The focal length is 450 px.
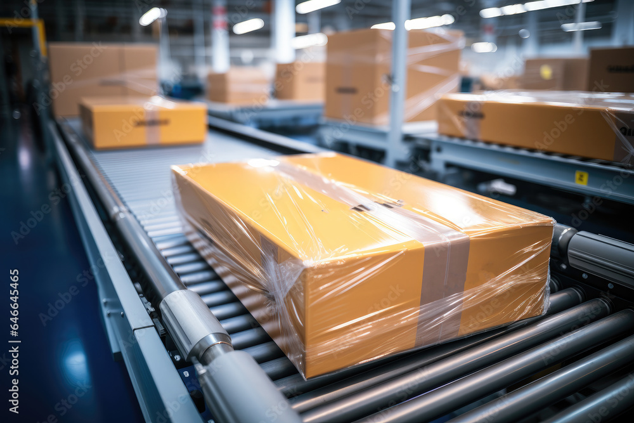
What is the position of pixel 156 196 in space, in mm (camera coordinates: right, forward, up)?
(-878, 2463, 80)

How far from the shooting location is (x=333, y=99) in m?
4.57

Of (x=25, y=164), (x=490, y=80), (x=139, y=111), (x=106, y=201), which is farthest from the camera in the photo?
(x=490, y=80)

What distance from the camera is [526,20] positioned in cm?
1661

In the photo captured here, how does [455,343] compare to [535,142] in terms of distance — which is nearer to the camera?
[455,343]

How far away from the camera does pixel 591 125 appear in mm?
2197

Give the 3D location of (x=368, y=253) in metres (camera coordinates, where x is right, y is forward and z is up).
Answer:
(0.11, 0.95, -0.09)

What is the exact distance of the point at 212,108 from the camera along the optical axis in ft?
23.7

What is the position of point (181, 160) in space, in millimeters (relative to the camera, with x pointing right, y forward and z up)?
(-1016, 3369, 385)

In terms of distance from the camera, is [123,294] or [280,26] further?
[280,26]

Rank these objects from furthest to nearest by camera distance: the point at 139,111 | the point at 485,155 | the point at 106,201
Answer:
the point at 139,111 → the point at 485,155 → the point at 106,201

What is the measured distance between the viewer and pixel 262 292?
3.80ft

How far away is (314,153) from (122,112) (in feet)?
5.24

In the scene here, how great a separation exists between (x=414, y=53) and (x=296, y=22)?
19.4 metres

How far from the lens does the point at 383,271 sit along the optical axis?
3.19 feet

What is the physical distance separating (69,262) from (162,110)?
144cm

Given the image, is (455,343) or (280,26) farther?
(280,26)

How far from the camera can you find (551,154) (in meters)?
2.48

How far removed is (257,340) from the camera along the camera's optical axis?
48.7 inches

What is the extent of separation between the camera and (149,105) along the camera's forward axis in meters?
3.75

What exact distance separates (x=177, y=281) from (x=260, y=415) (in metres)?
0.65

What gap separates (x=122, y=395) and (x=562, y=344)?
1.54 meters

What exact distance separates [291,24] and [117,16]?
12.5 metres
